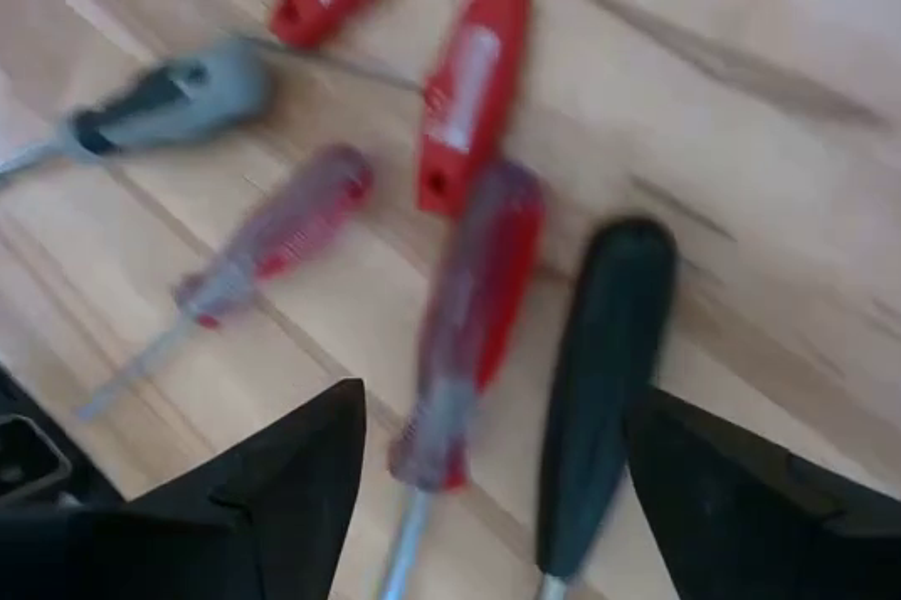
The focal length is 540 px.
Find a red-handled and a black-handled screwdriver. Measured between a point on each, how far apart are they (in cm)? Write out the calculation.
Red-handled: pixel (469, 89), depth ≈ 16.3 cm
Black-handled screwdriver: pixel (622, 296), depth ≈ 14.5 cm
Offset in the image plane ≈ 7.4 cm
Depth offset = 16.3 - 14.5 = 1.8 cm
Distance = sqrt(offset in the image plane^2 + depth offset^2) = sqrt(7.4^2 + 1.8^2) = 7.6 cm
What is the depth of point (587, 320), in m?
0.150
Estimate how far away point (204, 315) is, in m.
0.212
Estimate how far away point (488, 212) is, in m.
0.163
